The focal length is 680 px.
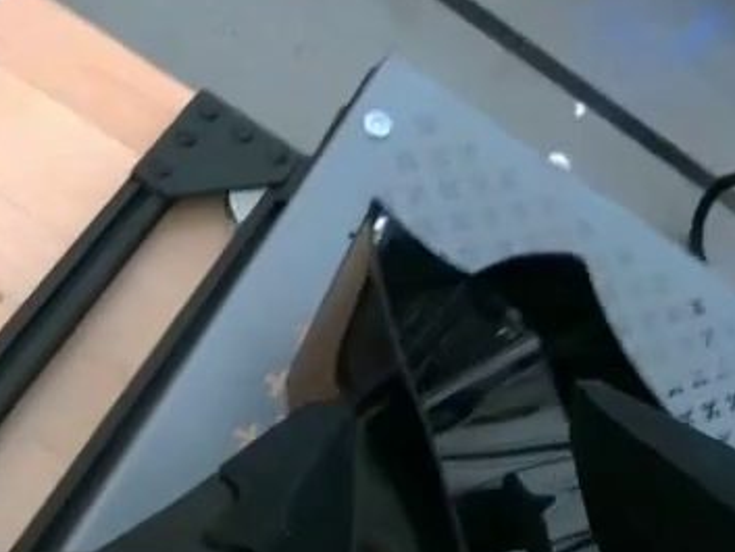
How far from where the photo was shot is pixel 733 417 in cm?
22.1

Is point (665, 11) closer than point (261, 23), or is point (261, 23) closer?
point (261, 23)

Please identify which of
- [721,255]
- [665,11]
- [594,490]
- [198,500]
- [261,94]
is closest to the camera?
[198,500]

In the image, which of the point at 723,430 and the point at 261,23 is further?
the point at 261,23

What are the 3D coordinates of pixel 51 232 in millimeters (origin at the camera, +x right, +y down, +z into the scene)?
(-151, -21, 327)

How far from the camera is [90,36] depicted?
370 millimetres

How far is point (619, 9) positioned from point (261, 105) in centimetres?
107.3

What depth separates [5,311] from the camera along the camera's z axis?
1.011ft

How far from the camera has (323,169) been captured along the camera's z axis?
0.669 feet

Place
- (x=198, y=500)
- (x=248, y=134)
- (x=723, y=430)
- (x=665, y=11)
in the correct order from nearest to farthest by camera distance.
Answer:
(x=198, y=500), (x=723, y=430), (x=248, y=134), (x=665, y=11)

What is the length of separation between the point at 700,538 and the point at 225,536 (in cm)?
4.7

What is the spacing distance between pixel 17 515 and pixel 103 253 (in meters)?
0.115

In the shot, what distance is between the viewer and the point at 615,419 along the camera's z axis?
0.087 metres

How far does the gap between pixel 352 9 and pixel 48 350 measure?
4.611ft

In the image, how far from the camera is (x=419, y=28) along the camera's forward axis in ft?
5.191

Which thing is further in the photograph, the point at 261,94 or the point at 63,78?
the point at 261,94

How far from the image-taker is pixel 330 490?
0.083 meters

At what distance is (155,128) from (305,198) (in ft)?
0.645

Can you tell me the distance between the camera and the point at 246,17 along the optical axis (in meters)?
1.445

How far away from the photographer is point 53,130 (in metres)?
0.345

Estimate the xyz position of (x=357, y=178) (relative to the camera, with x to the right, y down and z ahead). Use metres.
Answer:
(-0.003, -0.030, 0.207)

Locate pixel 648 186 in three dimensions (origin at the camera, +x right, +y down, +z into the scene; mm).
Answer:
(691, -220, 1630)

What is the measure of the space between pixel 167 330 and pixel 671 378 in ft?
0.692
